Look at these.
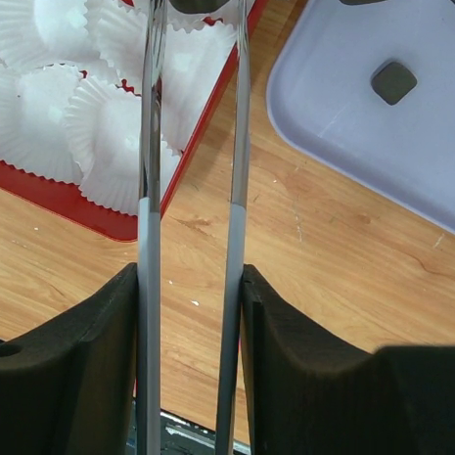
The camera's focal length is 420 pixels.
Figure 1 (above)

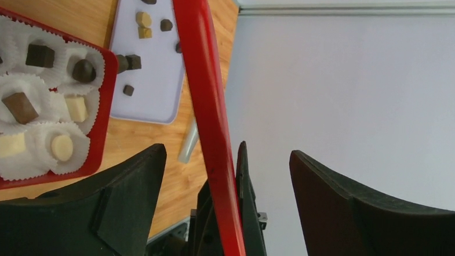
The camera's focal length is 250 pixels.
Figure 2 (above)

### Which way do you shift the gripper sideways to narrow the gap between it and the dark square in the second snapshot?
left

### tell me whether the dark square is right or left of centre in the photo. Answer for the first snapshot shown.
right

